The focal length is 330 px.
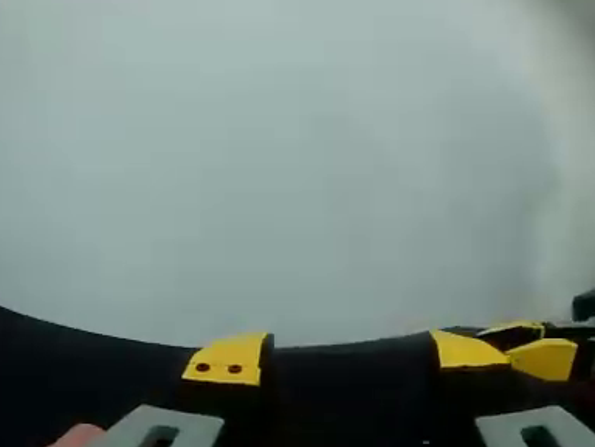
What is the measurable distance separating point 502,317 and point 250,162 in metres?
0.766

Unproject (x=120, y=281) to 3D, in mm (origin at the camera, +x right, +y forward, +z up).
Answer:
(-276, 448, -93)

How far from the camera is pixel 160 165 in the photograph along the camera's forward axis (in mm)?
475

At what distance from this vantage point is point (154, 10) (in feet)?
1.508

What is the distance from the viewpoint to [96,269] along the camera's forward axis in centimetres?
43.5

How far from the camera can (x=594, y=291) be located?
0.990 meters

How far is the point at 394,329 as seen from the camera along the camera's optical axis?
616 millimetres

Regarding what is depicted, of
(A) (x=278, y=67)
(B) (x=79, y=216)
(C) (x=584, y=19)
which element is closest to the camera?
(B) (x=79, y=216)

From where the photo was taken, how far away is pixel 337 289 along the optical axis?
0.575 meters

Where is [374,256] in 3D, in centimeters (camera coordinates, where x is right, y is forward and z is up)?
(14.3, 60.4, -6.4)

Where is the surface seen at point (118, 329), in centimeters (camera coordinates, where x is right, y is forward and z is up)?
(-28.6, 44.2, -16.9)

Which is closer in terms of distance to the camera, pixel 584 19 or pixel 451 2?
pixel 451 2

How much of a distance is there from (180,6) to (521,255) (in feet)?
3.432

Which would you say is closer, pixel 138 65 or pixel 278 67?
pixel 138 65

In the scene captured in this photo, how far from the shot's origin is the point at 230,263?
51.1 centimetres

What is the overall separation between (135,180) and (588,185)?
1623 mm

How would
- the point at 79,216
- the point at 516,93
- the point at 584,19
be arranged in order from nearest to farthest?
the point at 79,216 → the point at 516,93 → the point at 584,19

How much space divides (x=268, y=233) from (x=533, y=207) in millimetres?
821

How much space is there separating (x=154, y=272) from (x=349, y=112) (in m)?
0.448

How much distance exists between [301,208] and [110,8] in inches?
20.35

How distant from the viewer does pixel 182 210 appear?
48.7 cm

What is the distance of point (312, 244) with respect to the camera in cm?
56.1

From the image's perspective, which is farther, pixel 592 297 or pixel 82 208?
pixel 592 297
